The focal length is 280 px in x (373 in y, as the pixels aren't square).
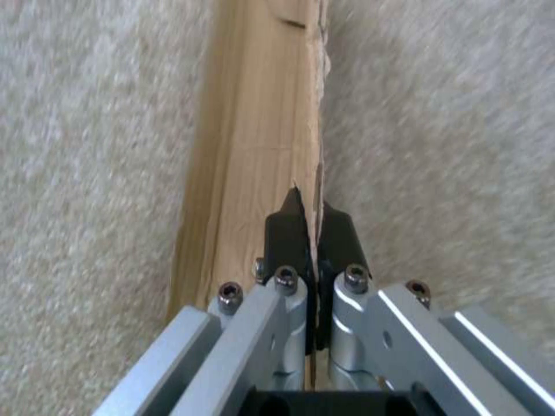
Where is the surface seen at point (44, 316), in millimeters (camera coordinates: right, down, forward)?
(-112, 39, 133)

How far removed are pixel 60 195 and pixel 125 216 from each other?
3.7 centimetres

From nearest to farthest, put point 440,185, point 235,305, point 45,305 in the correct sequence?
point 235,305 < point 45,305 < point 440,185

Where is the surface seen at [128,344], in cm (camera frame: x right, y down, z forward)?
(-7.1, 4.9, 13.1)

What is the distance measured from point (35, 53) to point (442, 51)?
0.26 metres

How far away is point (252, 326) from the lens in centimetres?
7.4

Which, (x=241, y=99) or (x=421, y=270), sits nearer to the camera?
(x=421, y=270)

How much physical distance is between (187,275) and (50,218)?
0.244 feet

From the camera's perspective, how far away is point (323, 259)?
102mm

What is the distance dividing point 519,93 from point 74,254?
26.7 cm

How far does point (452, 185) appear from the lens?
0.516ft

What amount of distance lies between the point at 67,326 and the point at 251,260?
9.1 centimetres

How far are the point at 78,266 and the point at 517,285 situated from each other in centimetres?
22.5

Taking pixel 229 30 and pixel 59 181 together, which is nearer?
pixel 59 181

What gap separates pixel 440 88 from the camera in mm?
173

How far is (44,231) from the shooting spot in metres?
0.14

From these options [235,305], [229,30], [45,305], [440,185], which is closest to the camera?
[235,305]

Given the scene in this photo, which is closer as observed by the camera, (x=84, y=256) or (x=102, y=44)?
(x=84, y=256)

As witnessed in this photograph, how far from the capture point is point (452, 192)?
0.512ft

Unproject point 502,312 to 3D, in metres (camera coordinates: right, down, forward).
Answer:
(0.114, 0.040, 0.140)

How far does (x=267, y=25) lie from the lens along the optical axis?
0.608ft

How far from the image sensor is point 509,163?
0.532 ft

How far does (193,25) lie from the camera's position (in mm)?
180
